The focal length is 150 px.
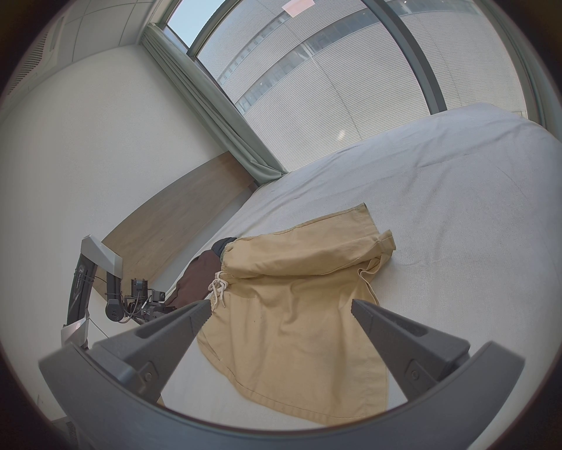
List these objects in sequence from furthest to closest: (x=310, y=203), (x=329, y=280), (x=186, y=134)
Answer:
1. (x=186, y=134)
2. (x=310, y=203)
3. (x=329, y=280)

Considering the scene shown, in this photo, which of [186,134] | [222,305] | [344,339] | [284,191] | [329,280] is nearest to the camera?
[344,339]

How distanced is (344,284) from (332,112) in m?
1.158

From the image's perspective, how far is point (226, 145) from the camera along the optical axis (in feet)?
3.793

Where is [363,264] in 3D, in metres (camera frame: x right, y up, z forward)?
(0.119, -0.055, 0.195)

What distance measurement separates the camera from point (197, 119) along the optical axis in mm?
1114

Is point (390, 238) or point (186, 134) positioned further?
point (186, 134)

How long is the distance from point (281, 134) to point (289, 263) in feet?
3.968

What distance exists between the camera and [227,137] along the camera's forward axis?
1.140 m

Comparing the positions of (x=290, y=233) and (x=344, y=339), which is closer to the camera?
(x=344, y=339)

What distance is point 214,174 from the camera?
1.141m

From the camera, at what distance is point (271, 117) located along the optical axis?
1.082m

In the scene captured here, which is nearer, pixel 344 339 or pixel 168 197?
pixel 344 339

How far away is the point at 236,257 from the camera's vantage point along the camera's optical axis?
16.35 inches

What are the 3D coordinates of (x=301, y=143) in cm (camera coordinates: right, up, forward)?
(17.5, 66.0, 113.5)

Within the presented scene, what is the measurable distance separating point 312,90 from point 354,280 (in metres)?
1.228

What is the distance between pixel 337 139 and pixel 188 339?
1268 mm

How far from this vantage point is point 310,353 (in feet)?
0.552

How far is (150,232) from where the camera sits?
748mm

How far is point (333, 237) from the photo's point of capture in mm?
315

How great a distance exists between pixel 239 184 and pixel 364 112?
3.728ft

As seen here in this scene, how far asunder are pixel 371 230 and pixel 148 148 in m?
1.388

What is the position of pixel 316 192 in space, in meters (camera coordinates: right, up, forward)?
(0.143, 0.131, 0.582)
